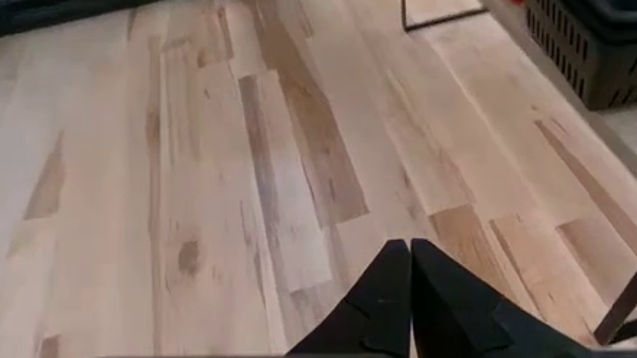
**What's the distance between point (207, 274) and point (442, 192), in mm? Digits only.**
208

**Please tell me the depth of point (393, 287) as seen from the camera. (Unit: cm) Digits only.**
7.8

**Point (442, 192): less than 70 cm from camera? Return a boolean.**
true

